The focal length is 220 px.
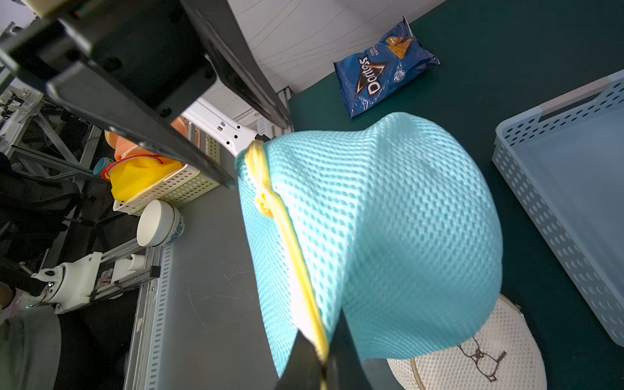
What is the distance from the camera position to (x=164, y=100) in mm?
137

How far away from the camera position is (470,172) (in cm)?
11.7

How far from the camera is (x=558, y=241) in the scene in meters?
0.304

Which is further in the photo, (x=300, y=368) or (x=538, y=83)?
(x=538, y=83)

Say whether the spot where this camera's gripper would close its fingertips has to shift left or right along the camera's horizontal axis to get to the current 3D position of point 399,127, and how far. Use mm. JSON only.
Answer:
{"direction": "right", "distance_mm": 44}

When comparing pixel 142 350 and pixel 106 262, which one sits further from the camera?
pixel 106 262

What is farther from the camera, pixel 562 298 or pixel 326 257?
pixel 562 298

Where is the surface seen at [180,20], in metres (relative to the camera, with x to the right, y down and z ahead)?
(-0.077, -0.087, 0.121)

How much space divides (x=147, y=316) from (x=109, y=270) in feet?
0.898

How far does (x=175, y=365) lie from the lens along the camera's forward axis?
1.682 feet

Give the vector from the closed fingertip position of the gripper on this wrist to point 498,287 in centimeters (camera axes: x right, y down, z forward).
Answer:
(9.6, -0.1, 2.4)

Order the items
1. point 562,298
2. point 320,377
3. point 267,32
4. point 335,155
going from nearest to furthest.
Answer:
point 320,377 < point 335,155 < point 562,298 < point 267,32

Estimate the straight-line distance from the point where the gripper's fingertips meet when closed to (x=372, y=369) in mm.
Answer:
357

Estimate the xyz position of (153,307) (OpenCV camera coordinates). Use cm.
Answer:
(-46.1, 30.4, 60.5)

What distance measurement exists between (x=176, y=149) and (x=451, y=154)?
0.492ft

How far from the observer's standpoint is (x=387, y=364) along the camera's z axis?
0.353m

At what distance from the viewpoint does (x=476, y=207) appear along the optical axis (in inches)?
4.41

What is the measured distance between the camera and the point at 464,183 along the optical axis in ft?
0.375

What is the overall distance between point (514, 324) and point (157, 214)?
0.778 meters

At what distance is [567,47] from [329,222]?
2.104 feet

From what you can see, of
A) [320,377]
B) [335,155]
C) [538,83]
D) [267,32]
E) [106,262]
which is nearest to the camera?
[320,377]

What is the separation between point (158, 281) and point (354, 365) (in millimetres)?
771

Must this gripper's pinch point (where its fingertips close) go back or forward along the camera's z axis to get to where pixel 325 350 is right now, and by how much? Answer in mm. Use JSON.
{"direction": "back", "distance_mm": 29}

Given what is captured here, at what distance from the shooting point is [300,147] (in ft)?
0.382

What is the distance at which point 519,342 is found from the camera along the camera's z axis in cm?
26.8

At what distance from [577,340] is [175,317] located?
2.529 ft

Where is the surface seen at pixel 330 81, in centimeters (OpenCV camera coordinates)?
(3.0, -30.4, 66.0)
